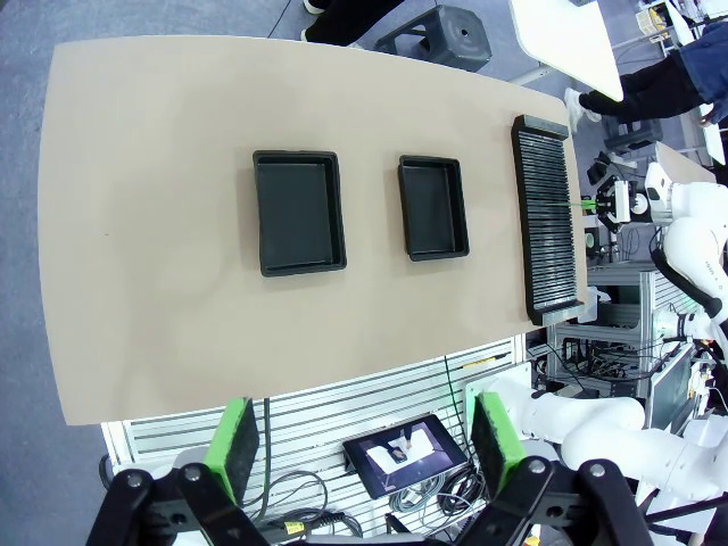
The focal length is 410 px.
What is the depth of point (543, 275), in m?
0.891
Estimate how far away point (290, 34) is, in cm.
149.2
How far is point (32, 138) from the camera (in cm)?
104.8
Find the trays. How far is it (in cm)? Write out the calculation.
Location: (298, 212)
Endpoints: (259, 214), (340, 207)
Size in pixels = sqrt((340 - 259)^2 + (214 - 207)^2) = 81 px
Real size ≈ 13.0 cm
Distance = focal length * real size / size in pixels = 410 * 13.0 / 81 = 65.8 cm
